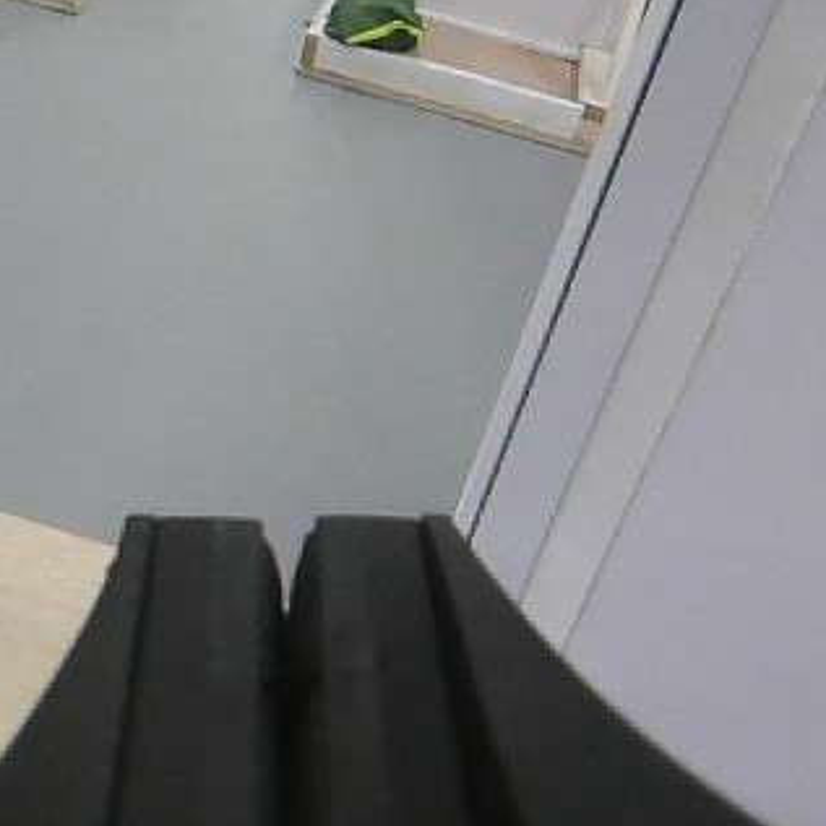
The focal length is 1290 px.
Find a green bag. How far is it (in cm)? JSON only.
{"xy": [373, 14], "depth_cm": 276.3}
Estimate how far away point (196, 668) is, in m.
0.089
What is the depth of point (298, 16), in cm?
304.8
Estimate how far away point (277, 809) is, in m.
0.077
